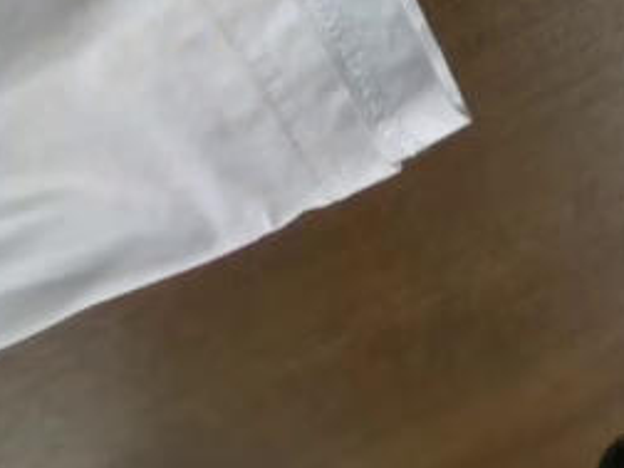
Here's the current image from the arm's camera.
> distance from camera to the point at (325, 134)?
About 229 mm.
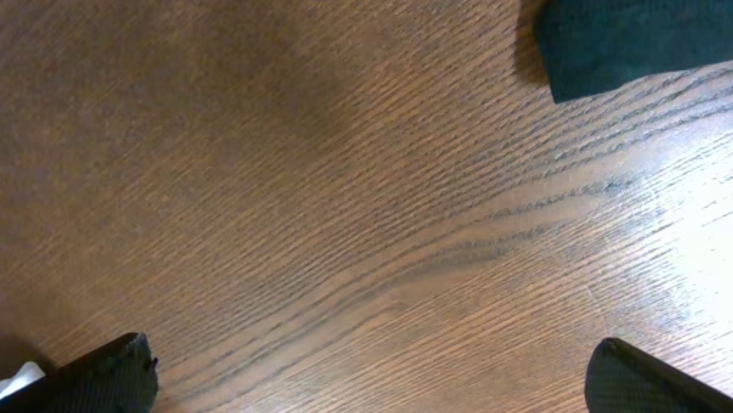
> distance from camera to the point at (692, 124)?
About 154 mm.
